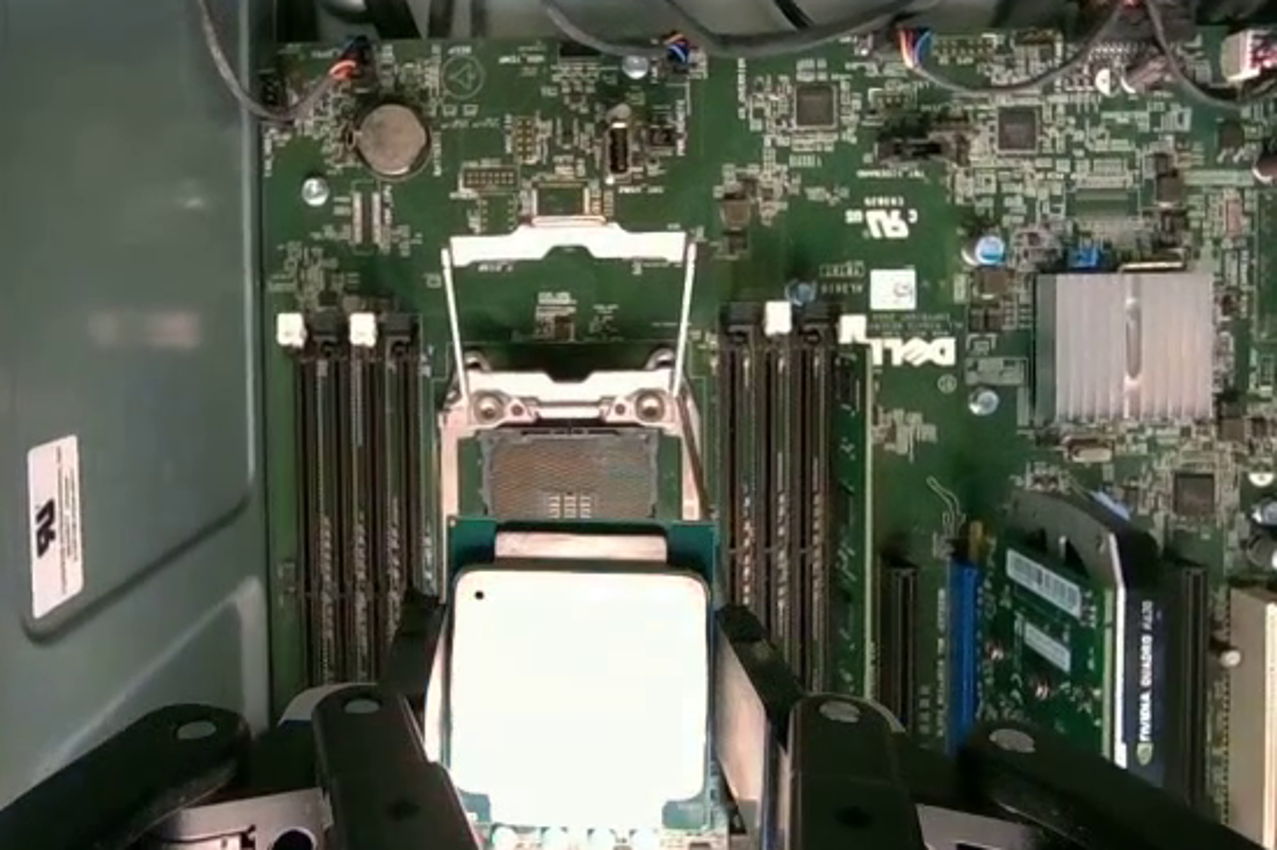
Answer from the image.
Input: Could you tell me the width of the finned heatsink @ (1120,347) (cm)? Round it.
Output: 5
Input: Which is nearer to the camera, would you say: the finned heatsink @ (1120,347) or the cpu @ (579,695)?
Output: cpu
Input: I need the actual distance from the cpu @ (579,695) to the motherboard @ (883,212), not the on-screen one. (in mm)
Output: 179
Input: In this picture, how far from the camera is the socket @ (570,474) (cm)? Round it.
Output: 27
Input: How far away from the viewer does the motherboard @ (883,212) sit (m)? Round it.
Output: 0.27
